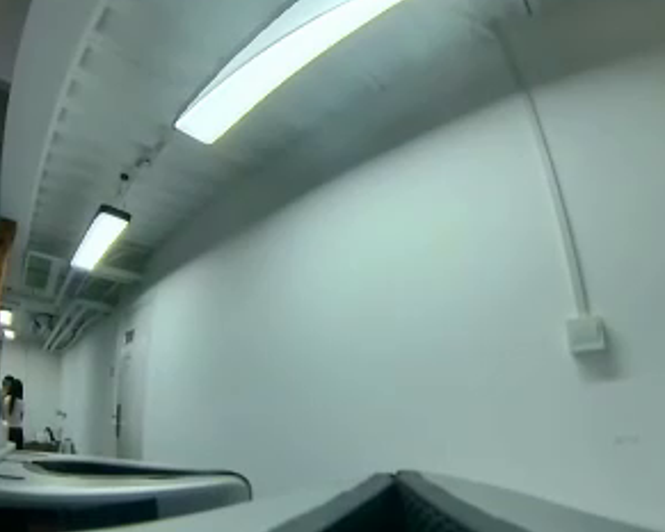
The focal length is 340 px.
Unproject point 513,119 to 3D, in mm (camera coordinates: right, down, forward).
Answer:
(569, -494, 987)

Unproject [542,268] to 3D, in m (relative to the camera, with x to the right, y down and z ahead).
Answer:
(0.553, -0.002, 0.803)

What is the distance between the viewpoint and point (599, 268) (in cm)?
69.6

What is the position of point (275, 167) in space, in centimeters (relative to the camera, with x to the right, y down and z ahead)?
(-32.6, -54.8, 193.0)

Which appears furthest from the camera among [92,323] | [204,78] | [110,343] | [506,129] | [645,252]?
[92,323]

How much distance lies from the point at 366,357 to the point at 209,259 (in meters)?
1.446

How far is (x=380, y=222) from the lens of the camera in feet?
4.134

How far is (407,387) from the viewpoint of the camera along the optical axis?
99.1 cm

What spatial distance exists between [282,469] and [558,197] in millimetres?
1398

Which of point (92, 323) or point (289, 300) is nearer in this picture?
point (289, 300)

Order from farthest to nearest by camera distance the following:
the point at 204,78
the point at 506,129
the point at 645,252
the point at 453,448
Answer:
the point at 204,78 > the point at 506,129 > the point at 453,448 > the point at 645,252

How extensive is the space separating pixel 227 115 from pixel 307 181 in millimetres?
517

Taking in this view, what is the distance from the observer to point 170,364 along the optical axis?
226.2cm

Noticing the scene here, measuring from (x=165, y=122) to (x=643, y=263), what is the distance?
2.099 m

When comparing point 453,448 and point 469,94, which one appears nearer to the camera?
point 453,448

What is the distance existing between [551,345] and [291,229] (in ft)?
4.029

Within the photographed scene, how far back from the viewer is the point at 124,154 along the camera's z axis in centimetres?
193.9

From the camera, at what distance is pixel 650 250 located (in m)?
0.615

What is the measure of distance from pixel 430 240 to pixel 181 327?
183.6 cm

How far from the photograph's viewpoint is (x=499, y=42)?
111.5 cm

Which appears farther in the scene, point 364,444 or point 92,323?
point 92,323

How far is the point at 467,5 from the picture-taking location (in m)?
1.091

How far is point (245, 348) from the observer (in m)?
1.652
